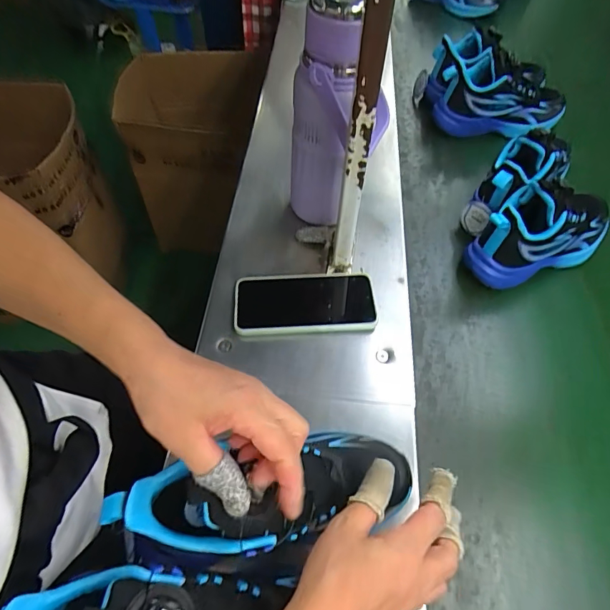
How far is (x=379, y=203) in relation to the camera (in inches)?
24.18

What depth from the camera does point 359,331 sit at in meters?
0.49

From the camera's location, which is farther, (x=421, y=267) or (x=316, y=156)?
(x=421, y=267)

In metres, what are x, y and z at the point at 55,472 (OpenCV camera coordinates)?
(-0.188, 0.127, 0.324)

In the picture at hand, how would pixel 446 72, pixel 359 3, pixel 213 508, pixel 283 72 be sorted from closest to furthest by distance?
pixel 213 508 < pixel 359 3 < pixel 446 72 < pixel 283 72

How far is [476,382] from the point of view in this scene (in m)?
0.48

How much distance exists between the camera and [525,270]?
1.782ft

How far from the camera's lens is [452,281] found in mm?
578

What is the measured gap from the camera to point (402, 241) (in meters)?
0.57

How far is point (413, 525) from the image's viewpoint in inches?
11.37

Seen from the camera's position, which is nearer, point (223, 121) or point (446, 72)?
point (446, 72)

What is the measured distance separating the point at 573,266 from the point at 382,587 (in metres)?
0.51

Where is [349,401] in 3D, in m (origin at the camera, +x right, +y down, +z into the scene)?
(0.046, 0.100, 0.447)

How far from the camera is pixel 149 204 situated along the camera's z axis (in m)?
1.29

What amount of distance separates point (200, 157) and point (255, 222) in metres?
0.55

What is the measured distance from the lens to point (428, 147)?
0.74 metres

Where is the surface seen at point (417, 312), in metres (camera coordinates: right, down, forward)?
(0.141, 0.009, 0.540)

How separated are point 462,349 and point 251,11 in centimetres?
111.6

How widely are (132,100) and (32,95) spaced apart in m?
0.32

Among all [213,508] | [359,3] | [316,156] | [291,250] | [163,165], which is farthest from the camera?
[163,165]

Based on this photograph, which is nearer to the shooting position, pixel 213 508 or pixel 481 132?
pixel 213 508

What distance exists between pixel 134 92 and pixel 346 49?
1104mm

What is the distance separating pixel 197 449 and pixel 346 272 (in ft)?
1.09
